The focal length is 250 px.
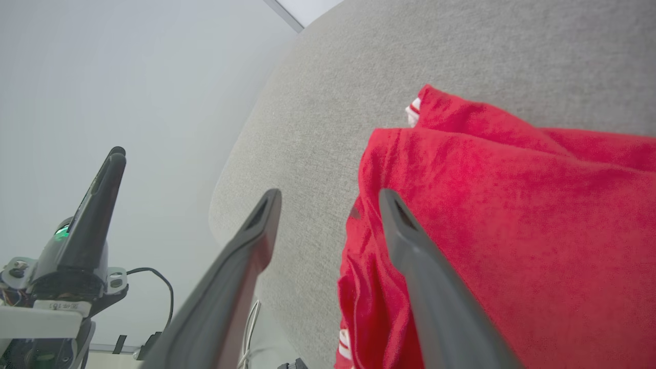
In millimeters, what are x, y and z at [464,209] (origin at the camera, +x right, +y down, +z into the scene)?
(68, 13, 124)

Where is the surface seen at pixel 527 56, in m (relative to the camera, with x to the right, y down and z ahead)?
(0.124, -0.078, 0.150)

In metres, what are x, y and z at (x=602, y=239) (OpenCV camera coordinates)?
(0.114, 0.024, 0.099)

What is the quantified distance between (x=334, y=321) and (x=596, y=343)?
0.145 metres

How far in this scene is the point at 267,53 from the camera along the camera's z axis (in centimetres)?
85.5

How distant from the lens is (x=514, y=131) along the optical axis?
0.411 ft

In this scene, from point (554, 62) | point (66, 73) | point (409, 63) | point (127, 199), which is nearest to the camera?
point (554, 62)

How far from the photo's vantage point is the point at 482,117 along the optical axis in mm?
135

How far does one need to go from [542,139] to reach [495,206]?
3.8 centimetres

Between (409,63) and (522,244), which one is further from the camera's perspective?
(409,63)

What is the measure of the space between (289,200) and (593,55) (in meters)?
0.250

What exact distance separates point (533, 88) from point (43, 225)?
3.204 feet

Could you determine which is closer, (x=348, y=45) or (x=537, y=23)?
(x=537, y=23)

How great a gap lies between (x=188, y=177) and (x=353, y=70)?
64.5 centimetres

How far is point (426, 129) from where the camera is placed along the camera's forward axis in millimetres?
139

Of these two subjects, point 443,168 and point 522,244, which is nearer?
point 522,244

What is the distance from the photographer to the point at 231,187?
0.405m

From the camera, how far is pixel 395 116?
0.685ft

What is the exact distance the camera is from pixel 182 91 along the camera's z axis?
0.698 metres

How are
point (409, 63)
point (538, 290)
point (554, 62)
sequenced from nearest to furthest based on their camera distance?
point (538, 290) < point (554, 62) < point (409, 63)

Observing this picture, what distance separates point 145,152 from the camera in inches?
26.74

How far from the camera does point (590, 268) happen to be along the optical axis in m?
0.099

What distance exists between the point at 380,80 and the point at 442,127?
0.122 meters
